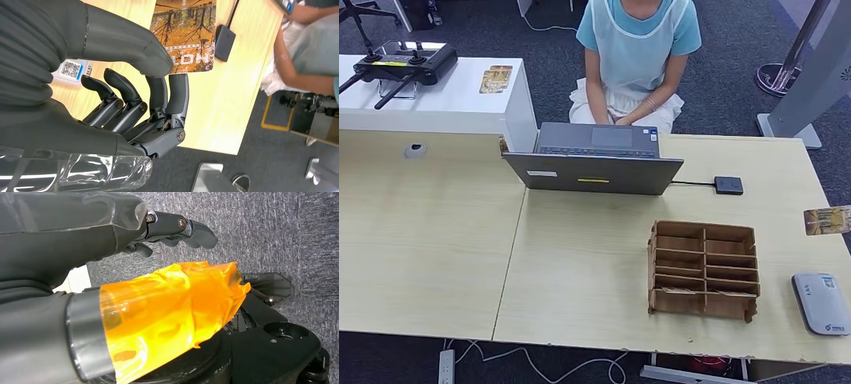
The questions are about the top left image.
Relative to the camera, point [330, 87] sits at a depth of 0.65 m.
